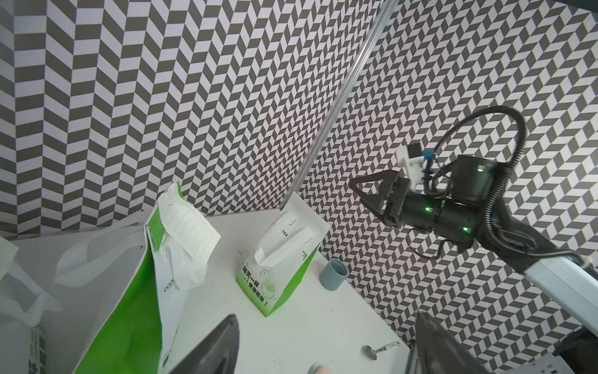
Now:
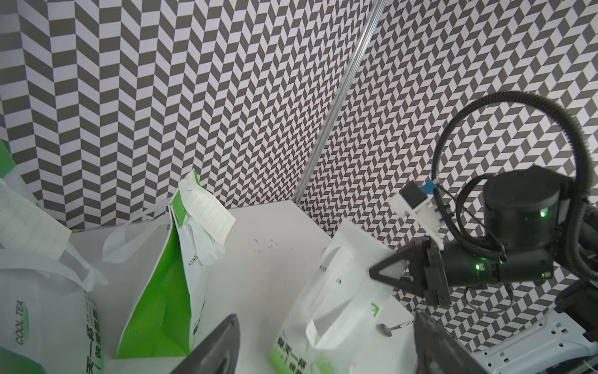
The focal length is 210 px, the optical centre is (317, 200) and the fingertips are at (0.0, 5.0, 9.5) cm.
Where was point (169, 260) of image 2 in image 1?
[140, 285]
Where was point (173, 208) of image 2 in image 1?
[149, 230]
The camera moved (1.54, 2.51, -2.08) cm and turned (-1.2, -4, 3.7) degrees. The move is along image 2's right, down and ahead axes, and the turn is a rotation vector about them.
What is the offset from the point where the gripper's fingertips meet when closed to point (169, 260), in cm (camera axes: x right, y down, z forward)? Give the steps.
Same point in image 1: (140, 285)
Lens distortion: small
Without the rotation = (140, 285) rotated by (1.2, 4, -3.7) degrees = (170, 286)
Shift in y = 286 - 260 = 26 px
Pixels from centre = 286 - 200 = 86 px
Depth = (focal length · move down - pixels from centre · move ahead) / shift = (210 · 2.51 - 86 · (-2.08)) / 26 = (527.1 - (-178.88)) / 26 = 705.98 / 26 = 27.2 cm
Right of the camera ≈ -19.3 cm
Down from the camera ≈ 7.3 cm
From the fingertips = (right, down, depth) - fingertips = (-19.3, 7.3, 27.2) - (0.0, 5.0, 9.5) = (-19.3, 2.3, 17.7) cm
Between the fingers? no
